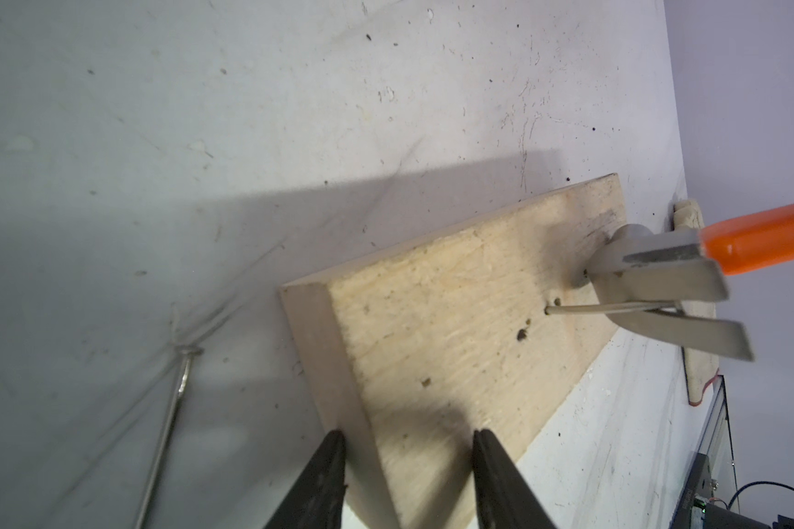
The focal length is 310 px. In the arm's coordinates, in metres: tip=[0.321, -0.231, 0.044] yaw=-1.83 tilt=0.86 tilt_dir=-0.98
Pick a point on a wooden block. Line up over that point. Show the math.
Wooden block: at (436, 353)
Where the gripper would land: (412, 448)
Gap right in the picture ≈ 0.001 m
Gap up in the picture ≈ 0.027 m
Picture right, in the arm's axes = (cos(yaw), sin(yaw)) = (cos(-1.83), sin(-1.83)) = (-0.256, -0.967)
Picture up, in the arm's axes = (-sin(yaw), cos(yaw)) = (0.967, -0.256)
Move = gap right × picture right + gap up × picture up = 0.001 × (-0.256, -0.967) + 0.027 × (0.967, -0.256) = (0.026, -0.008) m
New position = tip + move = (0.321, -0.231) + (0.026, -0.008) = (0.347, -0.239) m
Distance to move = √(0.026² + (-0.008)²) = 0.027 m
Lined up before moving (within 0.02 m)? 0.027 ≥ 0.02, so no
